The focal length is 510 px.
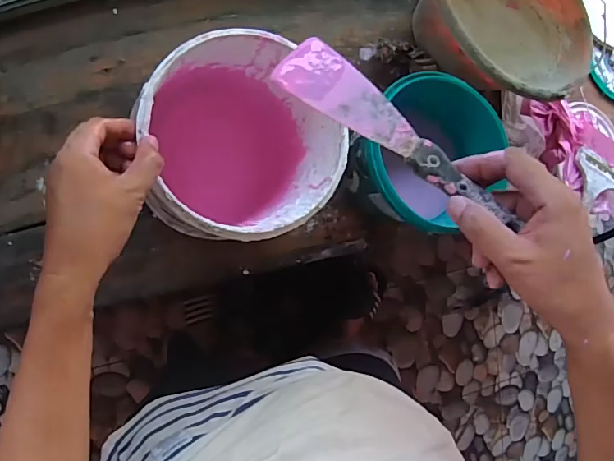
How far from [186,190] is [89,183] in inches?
10.78

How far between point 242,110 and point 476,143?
0.871 ft

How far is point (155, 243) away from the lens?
0.588 m

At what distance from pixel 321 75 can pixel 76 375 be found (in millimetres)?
272

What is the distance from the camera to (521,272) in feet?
0.945

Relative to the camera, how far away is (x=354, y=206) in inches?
25.03

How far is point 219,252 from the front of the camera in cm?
59.6

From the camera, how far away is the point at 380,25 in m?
0.669

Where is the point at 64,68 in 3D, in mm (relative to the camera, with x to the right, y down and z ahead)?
(-295, -219, 567)

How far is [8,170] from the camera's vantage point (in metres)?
0.542

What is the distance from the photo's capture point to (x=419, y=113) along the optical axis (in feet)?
1.911

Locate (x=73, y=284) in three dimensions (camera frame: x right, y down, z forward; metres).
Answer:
(-0.153, 0.032, 0.308)

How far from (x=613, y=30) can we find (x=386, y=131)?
78.4cm

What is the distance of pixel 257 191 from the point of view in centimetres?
57.4

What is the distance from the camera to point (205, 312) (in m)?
1.241

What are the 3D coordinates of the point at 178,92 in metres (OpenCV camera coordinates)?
(-0.147, -0.168, 0.576)
